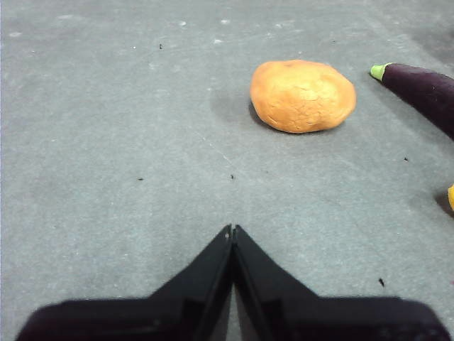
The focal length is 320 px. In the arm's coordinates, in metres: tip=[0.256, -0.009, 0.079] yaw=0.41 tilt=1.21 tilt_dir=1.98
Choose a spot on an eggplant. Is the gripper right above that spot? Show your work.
Eggplant: pixel (426, 89)
Going straight down, the gripper lands at: (232, 316)
Offset right in the picture ≈ 0.189 m
Offset up in the picture ≈ 0.204 m
Picture right, in the arm's axes = (cos(yaw), sin(yaw)) = (cos(0.41), sin(0.41)) = (0.917, 0.399)
Picture up, in the arm's axes = (-sin(yaw), cos(yaw)) = (-0.399, 0.917)
Move = offset right * picture right + offset up * picture up = 0.189 * (0.917, 0.399) + 0.204 * (-0.399, 0.917) = (0.092, 0.262) m
Goal = tip + move = (0.256, -0.009) + (0.092, 0.262) = (0.348, 0.253) m
Distance to move = sqrt(0.092^2 + 0.262^2) = 0.278 m
Lined up (within 0.02 m)? 0.278 >= 0.02, so no
